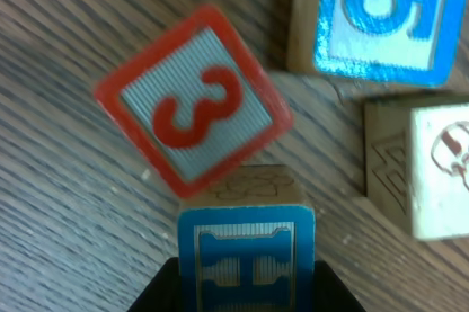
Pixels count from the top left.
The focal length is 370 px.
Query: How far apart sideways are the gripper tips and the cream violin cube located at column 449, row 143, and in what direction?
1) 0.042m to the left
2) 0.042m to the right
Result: 2)
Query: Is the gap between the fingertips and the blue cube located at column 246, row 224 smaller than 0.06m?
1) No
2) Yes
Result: 2)
